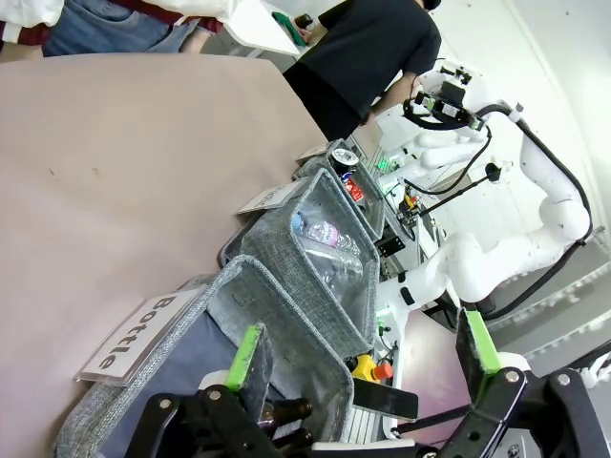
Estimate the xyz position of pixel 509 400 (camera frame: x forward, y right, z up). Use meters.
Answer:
(0.076, 0.059, -0.046)

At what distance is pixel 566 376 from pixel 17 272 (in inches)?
15.65

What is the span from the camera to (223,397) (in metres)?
0.093

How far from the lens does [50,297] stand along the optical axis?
0.281 m

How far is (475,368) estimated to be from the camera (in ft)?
0.335

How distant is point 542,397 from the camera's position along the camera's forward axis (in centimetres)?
8.1

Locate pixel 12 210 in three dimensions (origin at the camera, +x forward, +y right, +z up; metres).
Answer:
(0.275, -0.298, 0.027)

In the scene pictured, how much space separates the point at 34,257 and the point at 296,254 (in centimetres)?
30.2

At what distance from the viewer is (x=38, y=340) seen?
0.244 m

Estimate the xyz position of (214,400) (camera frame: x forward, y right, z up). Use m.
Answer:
(0.091, -0.024, -0.048)

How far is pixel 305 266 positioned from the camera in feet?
1.395

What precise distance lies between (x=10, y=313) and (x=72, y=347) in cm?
7.1

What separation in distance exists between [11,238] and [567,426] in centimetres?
41.6

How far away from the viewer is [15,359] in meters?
0.213

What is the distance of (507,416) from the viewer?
0.234 feet

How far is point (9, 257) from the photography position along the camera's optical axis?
0.828 ft
